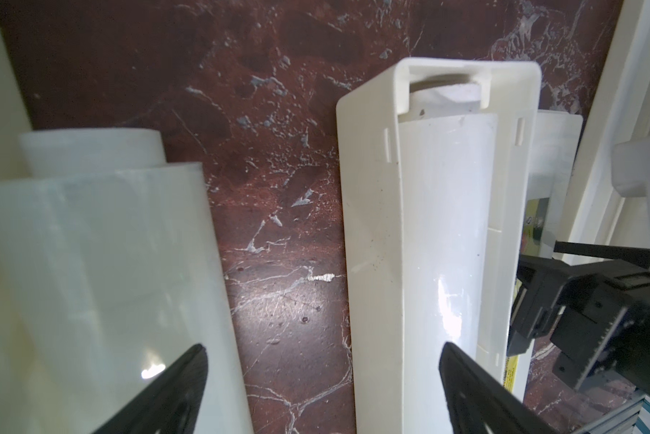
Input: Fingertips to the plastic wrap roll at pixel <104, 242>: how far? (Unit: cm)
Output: 8.4 cm
